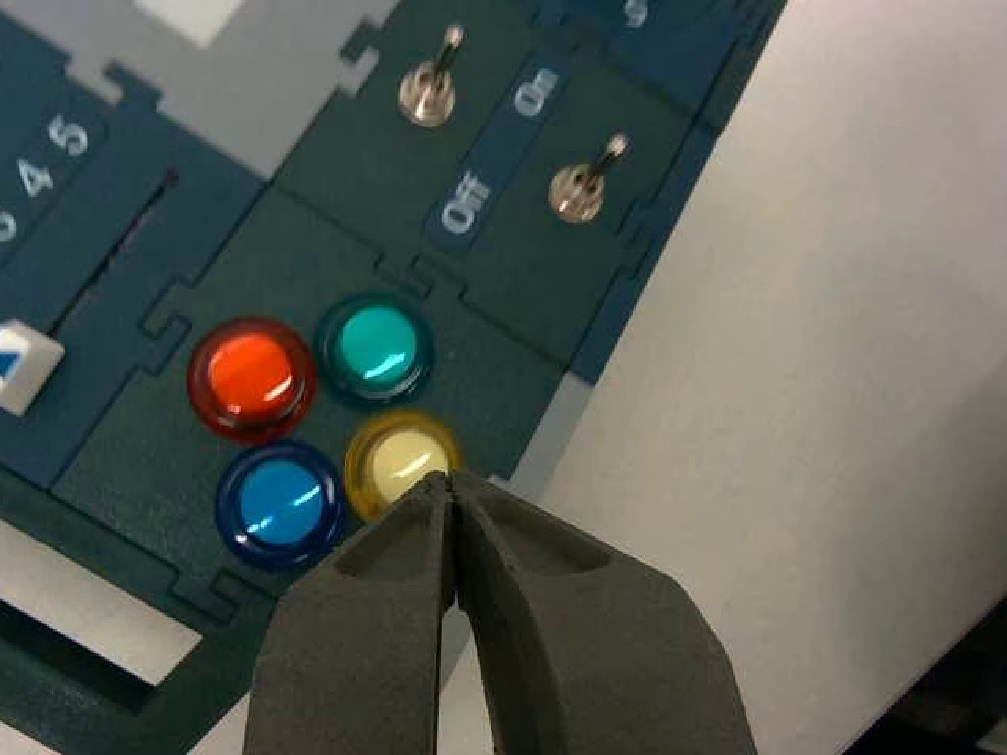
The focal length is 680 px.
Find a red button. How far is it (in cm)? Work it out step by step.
Position in the image: (250, 378)
Edge pixels: (207, 427), (295, 331)
Size in pixels = sqrt((295 - 207)**2 + (427 - 331)**2) = 130 px
Actual size ~ 3.3 cm
Depth = focal length * actual size / size in pixels = 680 * 3.3 / 130 = 17.3 cm
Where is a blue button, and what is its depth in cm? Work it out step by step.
Position in the image: (280, 502)
Edge pixels: (218, 523), (342, 491)
Size in pixels = sqrt((342 - 218)**2 + (523 - 491)**2) = 128 px
Actual size ~ 3.1 cm
Depth = focal length * actual size / size in pixels = 680 * 3.1 / 128 = 16.5 cm
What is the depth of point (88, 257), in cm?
17.4
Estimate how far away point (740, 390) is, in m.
0.300
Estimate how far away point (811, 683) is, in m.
0.284
